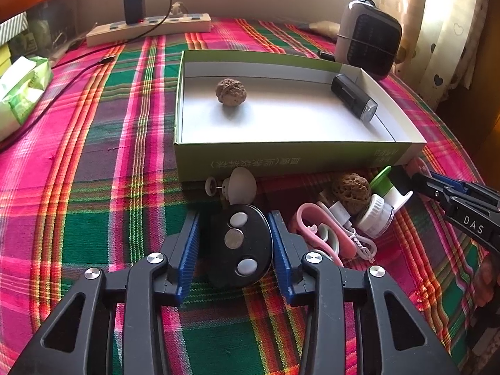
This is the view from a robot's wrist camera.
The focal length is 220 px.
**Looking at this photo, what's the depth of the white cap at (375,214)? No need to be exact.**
11 centimetres

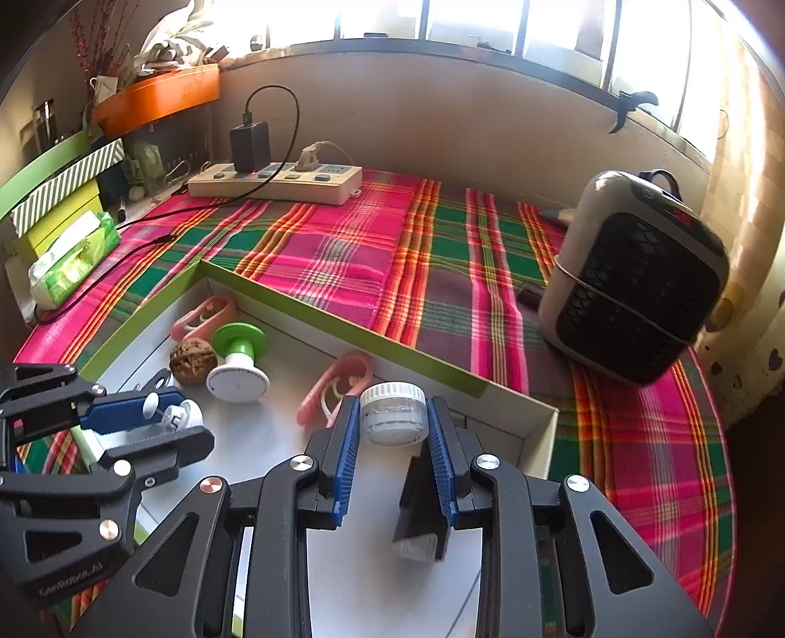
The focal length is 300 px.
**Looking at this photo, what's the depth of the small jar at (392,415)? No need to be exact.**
11 centimetres

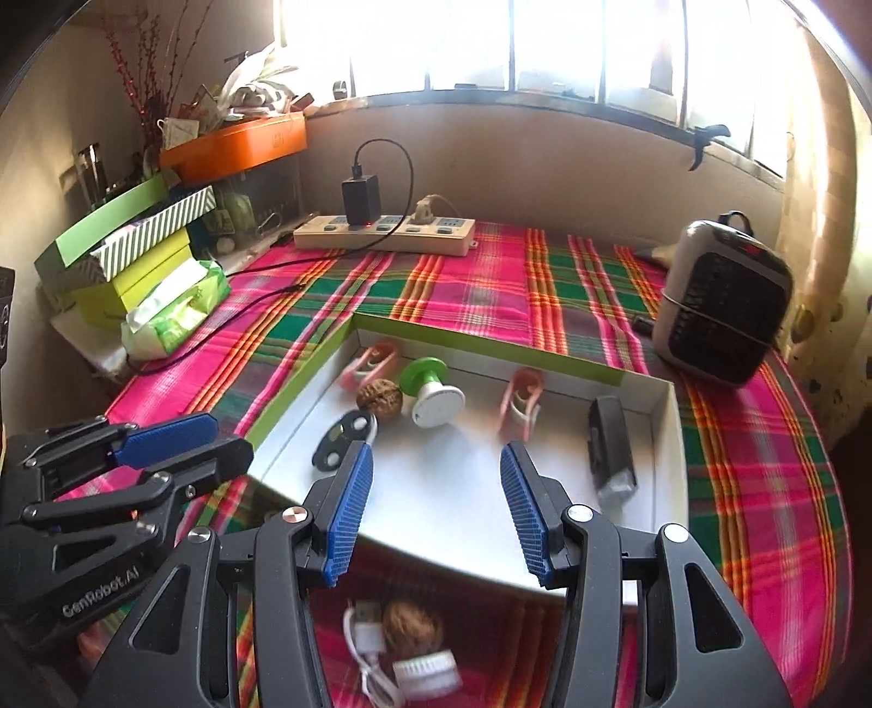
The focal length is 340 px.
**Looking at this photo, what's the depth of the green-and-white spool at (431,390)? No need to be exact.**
20 centimetres

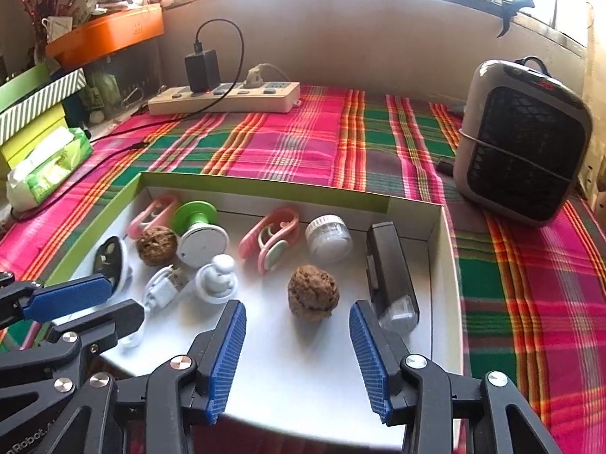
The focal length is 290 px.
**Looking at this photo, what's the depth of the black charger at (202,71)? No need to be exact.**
37 centimetres

